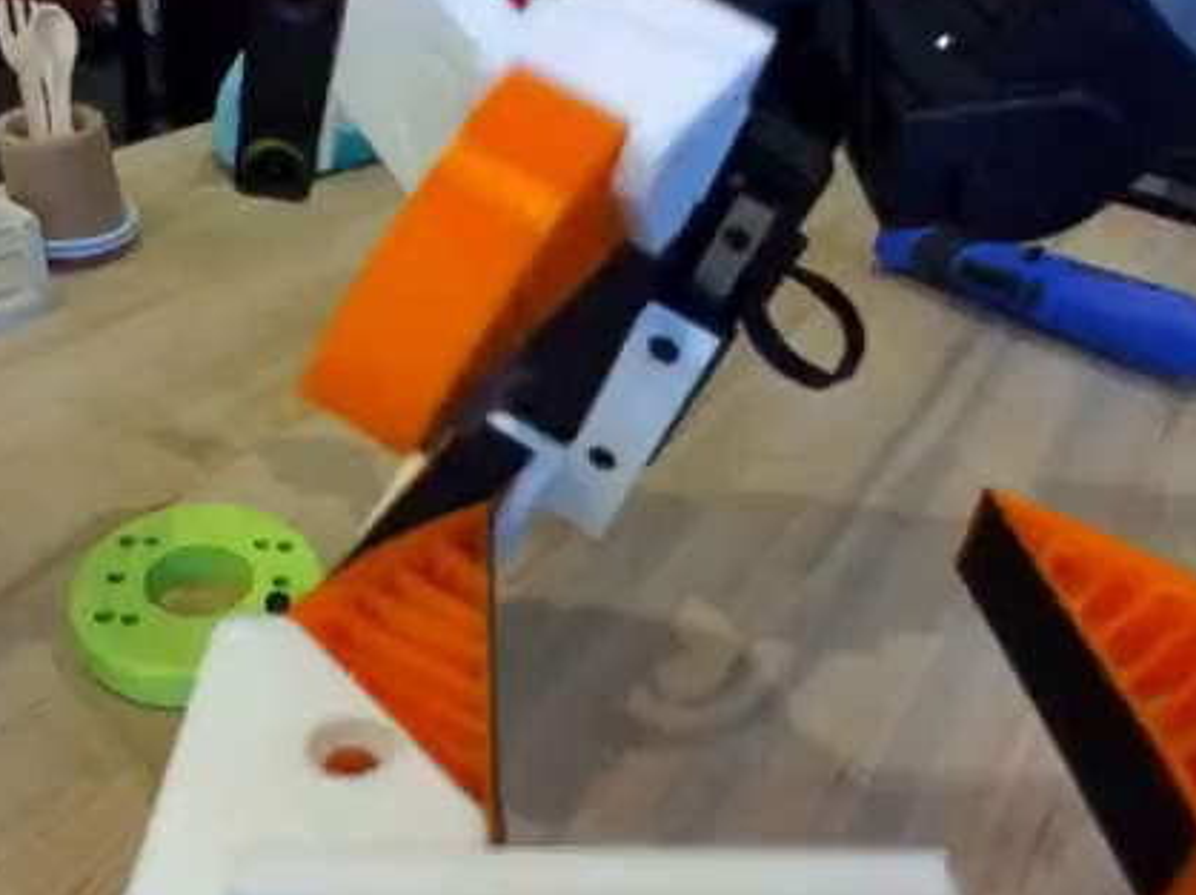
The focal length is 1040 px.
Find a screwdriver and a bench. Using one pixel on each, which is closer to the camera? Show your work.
Screwdriver: at (1060, 290), depth ~ 59.9 cm
Bench: at (828, 676), depth ~ 38.8 cm
Compare the depths: 38.8 < 59.9
Answer: bench
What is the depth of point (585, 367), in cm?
23.2
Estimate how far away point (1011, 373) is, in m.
0.58
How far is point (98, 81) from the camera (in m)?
2.89
